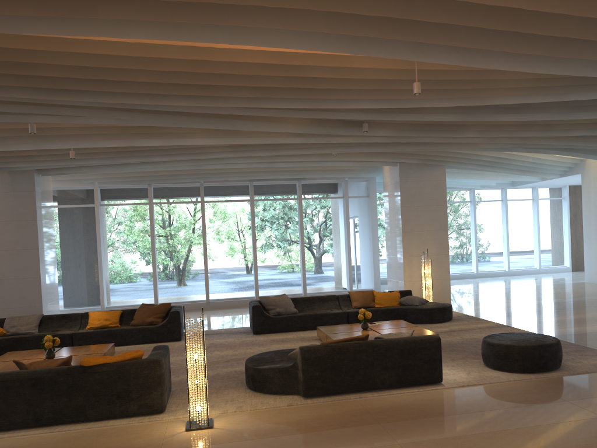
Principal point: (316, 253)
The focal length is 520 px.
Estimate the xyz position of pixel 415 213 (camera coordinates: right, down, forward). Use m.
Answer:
(2.50, -1.02, 12.96)

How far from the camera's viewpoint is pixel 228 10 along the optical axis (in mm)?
4289

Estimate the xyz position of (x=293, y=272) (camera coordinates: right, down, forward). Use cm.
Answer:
(-67, 55, 1506)

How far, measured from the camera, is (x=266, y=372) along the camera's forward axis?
19.5 feet

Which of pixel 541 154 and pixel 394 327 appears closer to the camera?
pixel 394 327

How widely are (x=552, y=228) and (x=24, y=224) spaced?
18.8 meters

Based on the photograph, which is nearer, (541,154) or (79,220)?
(79,220)

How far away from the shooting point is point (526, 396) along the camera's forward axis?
5.50 meters

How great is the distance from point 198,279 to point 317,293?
11.2 ft

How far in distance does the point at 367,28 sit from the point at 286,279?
10.8m

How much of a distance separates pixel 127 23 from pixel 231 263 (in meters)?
10.7

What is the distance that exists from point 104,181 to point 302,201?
542 cm

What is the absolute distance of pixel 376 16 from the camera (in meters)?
4.71

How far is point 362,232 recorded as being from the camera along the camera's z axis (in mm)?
15457

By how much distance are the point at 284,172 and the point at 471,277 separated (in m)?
9.81

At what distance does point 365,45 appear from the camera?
4.94 m

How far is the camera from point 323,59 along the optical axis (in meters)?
6.15

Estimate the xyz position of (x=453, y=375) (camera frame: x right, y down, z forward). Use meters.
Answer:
(1.69, 1.50, 6.40)

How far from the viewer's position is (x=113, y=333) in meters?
9.36

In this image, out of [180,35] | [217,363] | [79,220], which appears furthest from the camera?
[79,220]

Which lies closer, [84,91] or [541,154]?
[84,91]

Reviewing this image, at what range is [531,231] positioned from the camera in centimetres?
2088

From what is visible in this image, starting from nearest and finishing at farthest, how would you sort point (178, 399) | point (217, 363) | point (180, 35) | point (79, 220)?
point (180, 35)
point (178, 399)
point (217, 363)
point (79, 220)
